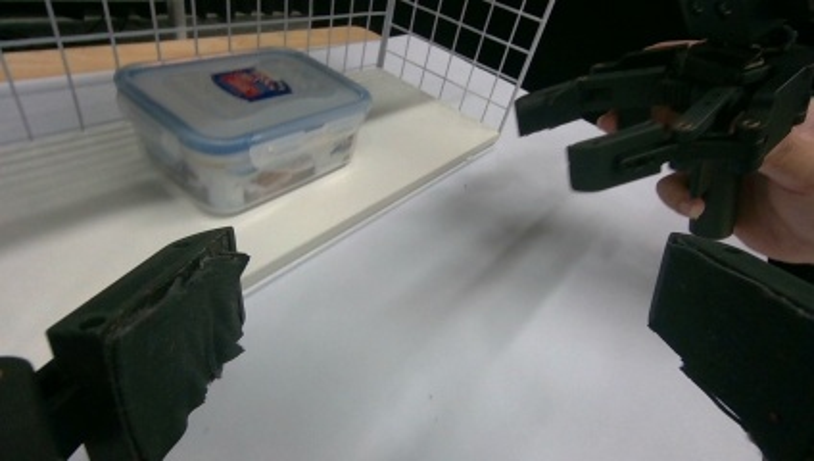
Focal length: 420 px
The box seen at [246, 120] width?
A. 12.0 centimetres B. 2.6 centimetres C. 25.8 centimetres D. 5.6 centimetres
A
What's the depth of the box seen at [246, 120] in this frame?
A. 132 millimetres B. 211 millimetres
B
